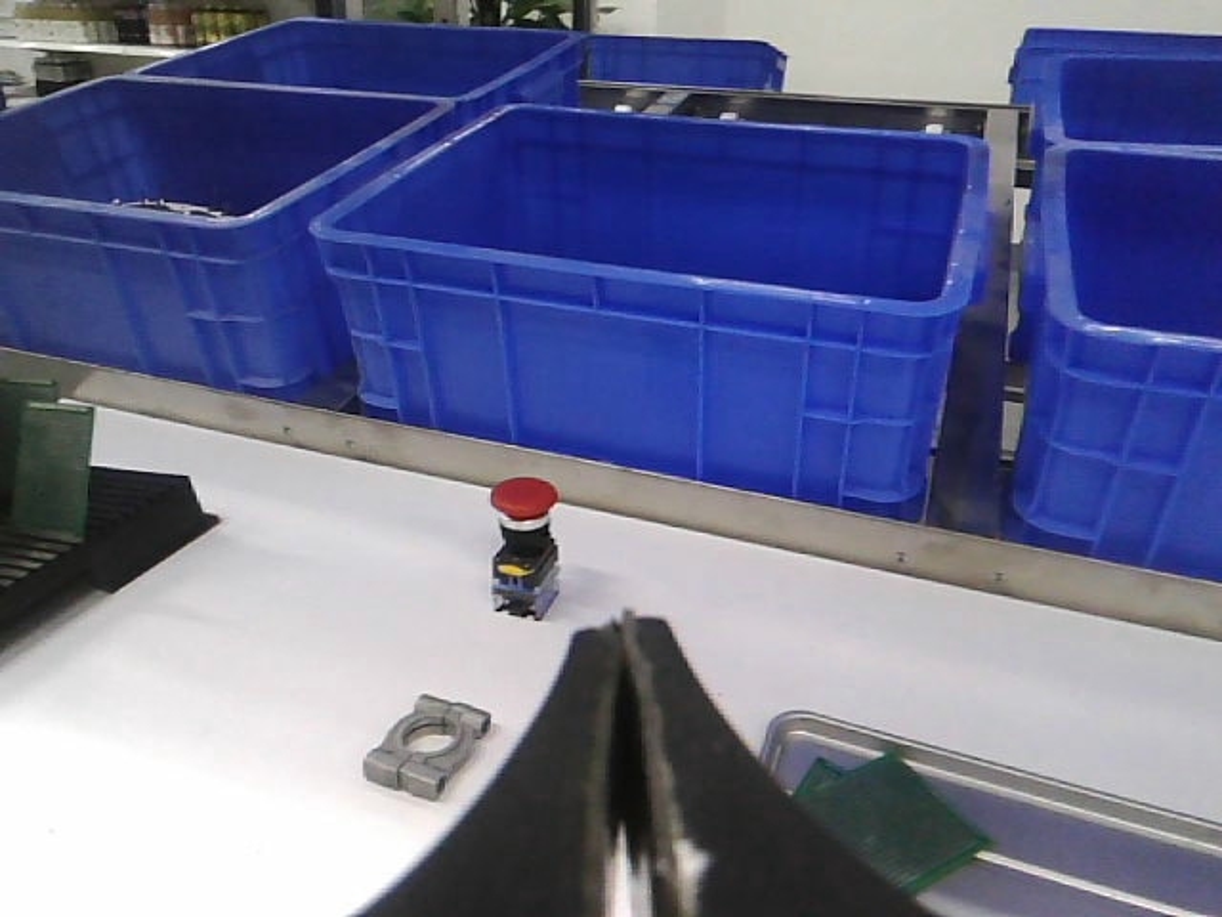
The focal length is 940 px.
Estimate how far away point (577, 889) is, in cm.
6.4
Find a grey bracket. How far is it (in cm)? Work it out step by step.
Location: (392, 765)
Edges: (394, 787), (458, 704)
Size in pixels = √((458 − 394)² + (787 − 704)²) = 105 px
Physical size ≈ 4.9 cm
Depth = focal length × physical size / size in pixels = 940 × 4.9 / 105 = 43.9 cm
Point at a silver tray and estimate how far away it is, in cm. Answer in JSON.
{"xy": [1075, 851], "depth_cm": 40.6}
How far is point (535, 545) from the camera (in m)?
0.529
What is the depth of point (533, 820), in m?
0.073
